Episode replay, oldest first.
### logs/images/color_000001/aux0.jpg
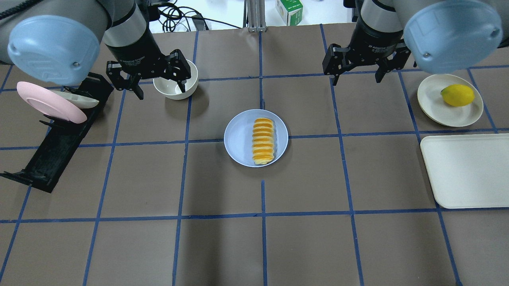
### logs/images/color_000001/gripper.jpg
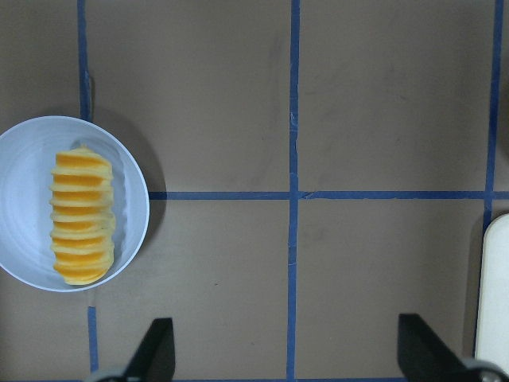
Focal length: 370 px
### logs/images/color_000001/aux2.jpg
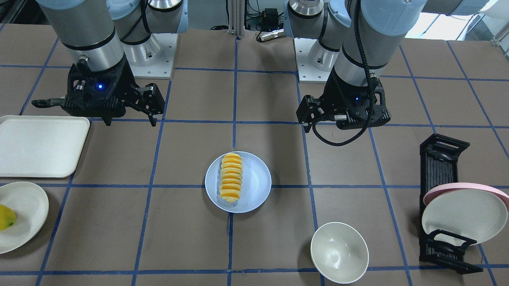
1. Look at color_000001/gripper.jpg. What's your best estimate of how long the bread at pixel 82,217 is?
156 mm
